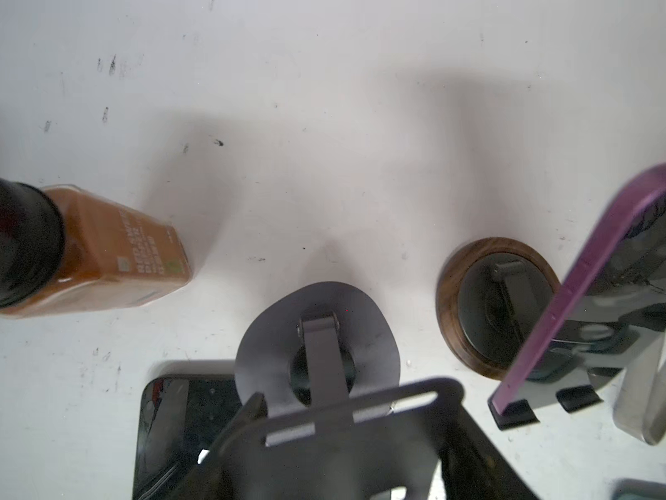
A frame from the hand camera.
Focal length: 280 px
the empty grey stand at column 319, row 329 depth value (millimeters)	133
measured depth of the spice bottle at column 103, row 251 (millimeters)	125
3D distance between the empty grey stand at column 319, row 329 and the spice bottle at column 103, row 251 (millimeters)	97
